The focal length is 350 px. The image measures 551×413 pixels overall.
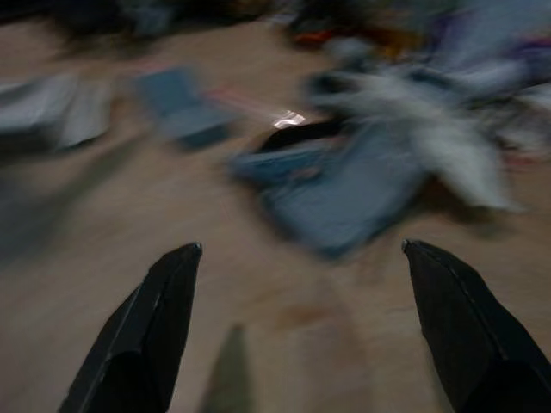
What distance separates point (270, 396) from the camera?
112 millimetres

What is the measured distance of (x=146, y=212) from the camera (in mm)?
176

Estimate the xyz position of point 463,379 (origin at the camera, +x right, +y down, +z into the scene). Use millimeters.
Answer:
(39, 38, 72)

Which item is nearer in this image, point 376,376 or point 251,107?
point 376,376

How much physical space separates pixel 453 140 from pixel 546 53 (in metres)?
0.124

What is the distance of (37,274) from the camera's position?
0.146 meters

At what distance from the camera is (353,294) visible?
0.472 feet

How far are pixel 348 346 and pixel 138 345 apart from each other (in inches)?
3.38

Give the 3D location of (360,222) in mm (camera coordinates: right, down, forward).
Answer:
(42, 11, 170)

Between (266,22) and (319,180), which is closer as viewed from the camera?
(319,180)

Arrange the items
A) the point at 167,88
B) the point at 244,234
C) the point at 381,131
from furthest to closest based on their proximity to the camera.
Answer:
1. the point at 167,88
2. the point at 381,131
3. the point at 244,234

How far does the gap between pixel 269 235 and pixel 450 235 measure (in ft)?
0.295

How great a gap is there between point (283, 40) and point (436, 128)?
0.824 feet

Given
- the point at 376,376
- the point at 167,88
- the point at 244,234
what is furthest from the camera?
the point at 167,88

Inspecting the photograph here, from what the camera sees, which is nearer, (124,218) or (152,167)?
(124,218)

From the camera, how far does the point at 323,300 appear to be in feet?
0.462

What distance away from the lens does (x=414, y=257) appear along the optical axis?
99 millimetres

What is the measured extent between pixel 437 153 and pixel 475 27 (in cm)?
10.9

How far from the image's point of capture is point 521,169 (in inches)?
8.27

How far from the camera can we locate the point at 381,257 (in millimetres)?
160

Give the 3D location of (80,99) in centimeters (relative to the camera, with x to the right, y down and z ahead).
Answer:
(-13.9, -7.1, 24.6)

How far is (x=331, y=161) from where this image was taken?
19.8cm

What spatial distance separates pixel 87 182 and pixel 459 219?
0.203 meters
